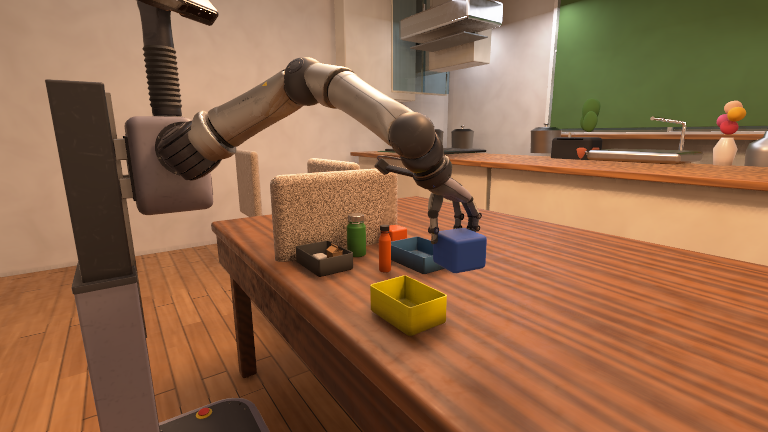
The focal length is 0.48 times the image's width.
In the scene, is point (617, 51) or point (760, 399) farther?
point (617, 51)

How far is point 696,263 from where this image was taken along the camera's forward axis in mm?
1117

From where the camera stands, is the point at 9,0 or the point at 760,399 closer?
the point at 760,399

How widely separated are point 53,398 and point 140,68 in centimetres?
279.8

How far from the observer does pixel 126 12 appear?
323.7 cm

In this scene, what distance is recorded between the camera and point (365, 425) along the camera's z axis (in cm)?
71.8

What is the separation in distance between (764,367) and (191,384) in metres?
1.946

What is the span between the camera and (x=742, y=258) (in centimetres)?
182.6

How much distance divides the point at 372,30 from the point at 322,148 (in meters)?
1.445

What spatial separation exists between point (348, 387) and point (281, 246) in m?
0.515

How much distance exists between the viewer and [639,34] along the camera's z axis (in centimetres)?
339.9

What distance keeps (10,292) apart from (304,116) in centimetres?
291.7

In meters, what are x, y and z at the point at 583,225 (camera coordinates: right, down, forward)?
(1.281, 0.061, 2.438)

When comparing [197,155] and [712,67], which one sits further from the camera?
[712,67]

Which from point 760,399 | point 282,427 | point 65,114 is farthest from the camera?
point 282,427

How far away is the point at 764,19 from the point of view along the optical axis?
9.038ft

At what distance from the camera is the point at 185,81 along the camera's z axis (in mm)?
3573

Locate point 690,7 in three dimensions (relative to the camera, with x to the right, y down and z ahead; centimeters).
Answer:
(249.1, -169.5, 308.6)

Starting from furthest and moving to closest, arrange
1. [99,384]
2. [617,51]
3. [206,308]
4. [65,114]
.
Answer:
[617,51] → [206,308] → [99,384] → [65,114]

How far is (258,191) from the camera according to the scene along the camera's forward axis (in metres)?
2.767

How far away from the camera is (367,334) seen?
28.82 inches

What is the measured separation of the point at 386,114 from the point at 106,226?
61.5 cm

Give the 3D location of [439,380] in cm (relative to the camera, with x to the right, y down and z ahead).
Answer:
(8.7, 25.8, 59.5)
